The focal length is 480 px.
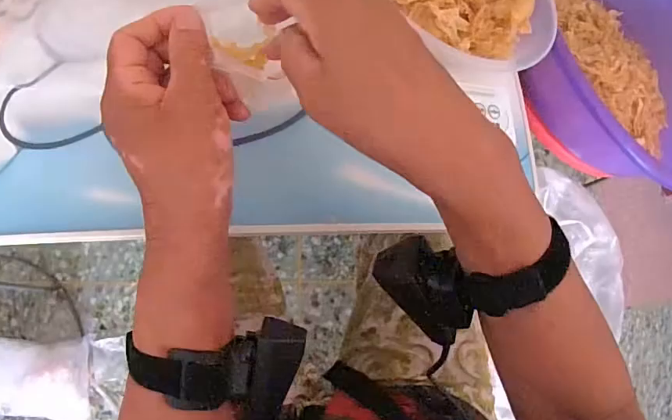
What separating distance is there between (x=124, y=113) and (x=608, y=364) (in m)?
0.316

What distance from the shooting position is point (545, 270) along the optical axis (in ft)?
0.745

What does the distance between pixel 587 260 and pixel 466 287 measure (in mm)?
529

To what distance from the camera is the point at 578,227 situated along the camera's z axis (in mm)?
626

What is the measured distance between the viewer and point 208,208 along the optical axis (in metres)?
0.239

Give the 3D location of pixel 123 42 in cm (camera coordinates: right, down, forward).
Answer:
(-11.7, -9.9, 24.4)

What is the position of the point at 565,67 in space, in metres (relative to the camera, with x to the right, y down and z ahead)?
(0.222, -0.138, 0.410)

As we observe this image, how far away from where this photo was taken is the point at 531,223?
0.734 ft

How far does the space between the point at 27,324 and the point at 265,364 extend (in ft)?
2.294

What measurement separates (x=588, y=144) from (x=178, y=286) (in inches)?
17.75

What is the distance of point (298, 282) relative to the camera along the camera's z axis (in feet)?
2.857

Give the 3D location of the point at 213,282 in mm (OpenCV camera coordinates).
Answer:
(-65, 39, 252)

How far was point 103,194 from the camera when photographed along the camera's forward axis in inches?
12.63

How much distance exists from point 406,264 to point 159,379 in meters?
0.152

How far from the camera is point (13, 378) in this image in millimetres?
614

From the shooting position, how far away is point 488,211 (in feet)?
0.709

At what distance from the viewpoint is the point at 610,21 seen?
58.8cm
